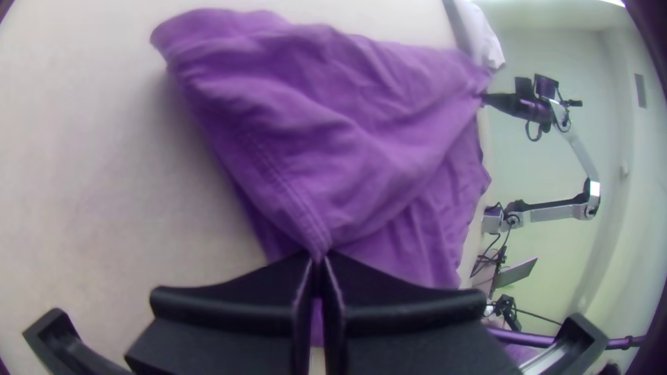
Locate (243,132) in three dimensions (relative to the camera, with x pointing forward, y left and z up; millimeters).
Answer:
(93, 30, 24)

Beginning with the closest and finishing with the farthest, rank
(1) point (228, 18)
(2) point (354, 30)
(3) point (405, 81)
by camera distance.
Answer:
(1) point (228, 18) → (2) point (354, 30) → (3) point (405, 81)

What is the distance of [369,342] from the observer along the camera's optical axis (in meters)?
0.037

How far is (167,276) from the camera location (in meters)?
0.081

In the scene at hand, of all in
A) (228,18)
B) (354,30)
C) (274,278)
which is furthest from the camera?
(354,30)

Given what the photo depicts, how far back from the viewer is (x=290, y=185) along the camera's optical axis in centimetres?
10.2

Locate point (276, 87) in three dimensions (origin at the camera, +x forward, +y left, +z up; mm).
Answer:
(103, 18, 49)

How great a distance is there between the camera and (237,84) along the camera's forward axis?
0.090 meters

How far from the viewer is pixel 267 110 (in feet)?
0.311

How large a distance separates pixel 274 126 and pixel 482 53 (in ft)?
2.010

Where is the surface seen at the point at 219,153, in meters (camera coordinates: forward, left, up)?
(0.092, 0.040, 0.016)

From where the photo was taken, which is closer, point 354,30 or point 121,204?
point 121,204

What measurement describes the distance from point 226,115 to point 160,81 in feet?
0.109

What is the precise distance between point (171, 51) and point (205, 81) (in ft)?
0.070

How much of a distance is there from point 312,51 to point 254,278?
11.5 centimetres

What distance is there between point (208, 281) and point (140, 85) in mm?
88

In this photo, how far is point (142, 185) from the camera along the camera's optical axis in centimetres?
7.4

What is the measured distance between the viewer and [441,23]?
1.077 feet

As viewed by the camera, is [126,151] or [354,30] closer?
[126,151]

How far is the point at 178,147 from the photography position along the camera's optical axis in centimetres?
8.3

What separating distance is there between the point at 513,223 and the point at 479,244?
126mm

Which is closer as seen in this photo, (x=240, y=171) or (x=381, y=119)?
(x=240, y=171)

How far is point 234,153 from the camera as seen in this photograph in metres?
0.093
